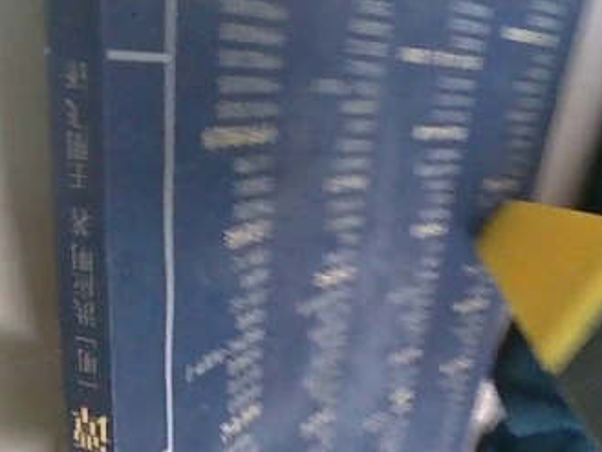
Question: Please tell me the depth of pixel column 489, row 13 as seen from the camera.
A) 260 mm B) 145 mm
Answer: B

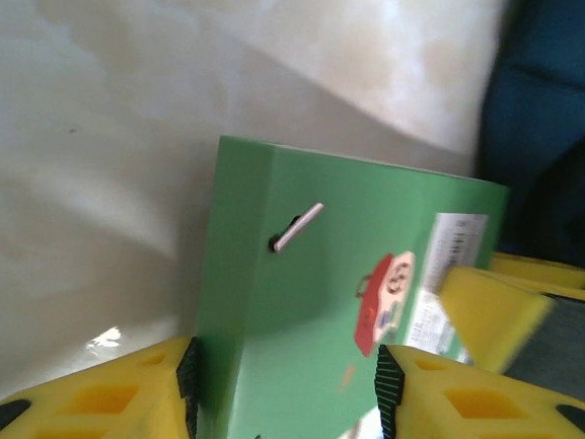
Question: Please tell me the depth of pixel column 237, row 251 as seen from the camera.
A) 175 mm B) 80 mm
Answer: B

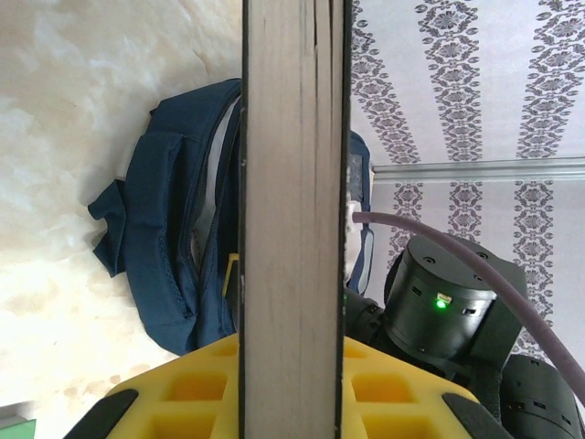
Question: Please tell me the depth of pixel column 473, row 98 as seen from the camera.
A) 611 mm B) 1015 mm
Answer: A

